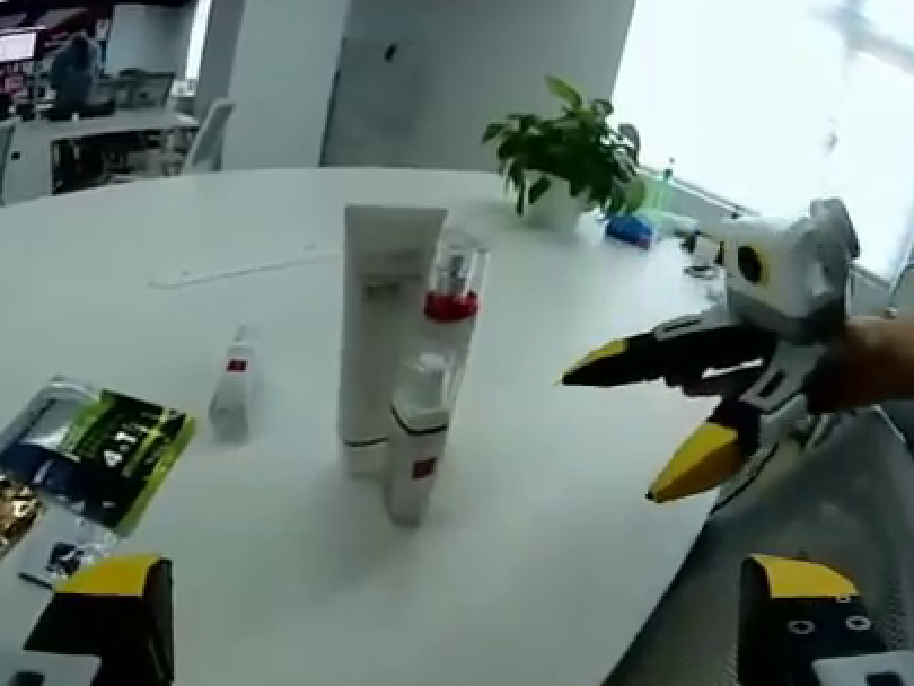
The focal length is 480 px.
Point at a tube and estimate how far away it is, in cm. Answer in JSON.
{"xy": [391, 242], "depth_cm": 24.7}
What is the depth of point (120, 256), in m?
0.530
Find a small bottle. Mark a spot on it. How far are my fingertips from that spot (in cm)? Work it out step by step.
Where the fingertips would meet: at (448, 532), depth ≈ 12.4 cm
Small bottle: at (420, 393), depth ≈ 25.1 cm
Ahead = object depth − fingertip depth = 25.1 − 12.4 = 12.7 cm
Right of the fingertips ≈ -1.7 cm
Down from the fingertips ≈ -2.6 cm
Total distance = √(ahead² + right² + down²) = √(12.7² + (-1.7)² + (-2.6)²) = 13.1 cm
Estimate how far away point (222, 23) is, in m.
2.204
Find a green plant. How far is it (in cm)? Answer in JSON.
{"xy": [576, 147], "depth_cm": 95.7}
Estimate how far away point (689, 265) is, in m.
1.191
